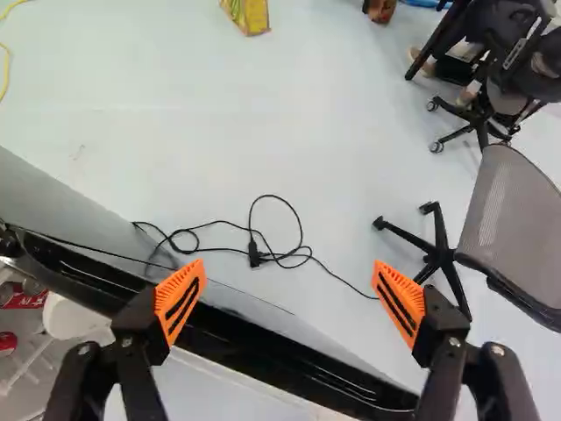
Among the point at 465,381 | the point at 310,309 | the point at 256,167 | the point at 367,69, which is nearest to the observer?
the point at 465,381

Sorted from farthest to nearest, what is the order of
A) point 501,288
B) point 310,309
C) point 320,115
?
point 320,115
point 310,309
point 501,288

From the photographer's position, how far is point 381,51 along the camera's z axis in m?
1.696

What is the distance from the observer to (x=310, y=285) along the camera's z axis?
40.39 inches

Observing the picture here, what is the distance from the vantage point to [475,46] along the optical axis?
1.702 meters

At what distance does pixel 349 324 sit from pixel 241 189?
2.852 ft

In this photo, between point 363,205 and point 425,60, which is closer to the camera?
point 363,205

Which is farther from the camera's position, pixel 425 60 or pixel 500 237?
pixel 425 60

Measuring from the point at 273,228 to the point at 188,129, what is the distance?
0.760 m

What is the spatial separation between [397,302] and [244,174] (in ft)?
3.643

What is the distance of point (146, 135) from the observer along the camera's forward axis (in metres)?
1.137

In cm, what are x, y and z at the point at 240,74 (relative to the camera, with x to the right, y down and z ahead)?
(-32.2, -97.4, 138.2)

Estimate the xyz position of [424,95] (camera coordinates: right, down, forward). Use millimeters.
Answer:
(1064, -981, 1618)

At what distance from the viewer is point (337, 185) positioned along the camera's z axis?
48.42 inches

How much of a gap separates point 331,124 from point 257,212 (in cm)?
78.8

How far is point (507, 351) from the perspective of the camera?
0.097m

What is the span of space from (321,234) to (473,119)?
4.481ft

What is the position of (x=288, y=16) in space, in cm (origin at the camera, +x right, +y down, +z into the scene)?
(-0.1, -164.9, 165.4)

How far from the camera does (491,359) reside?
95 mm

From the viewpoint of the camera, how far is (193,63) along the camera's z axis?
1351mm

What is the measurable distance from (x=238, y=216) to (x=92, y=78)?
4.062 ft

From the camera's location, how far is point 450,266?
3.318ft

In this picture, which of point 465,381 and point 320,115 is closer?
point 465,381
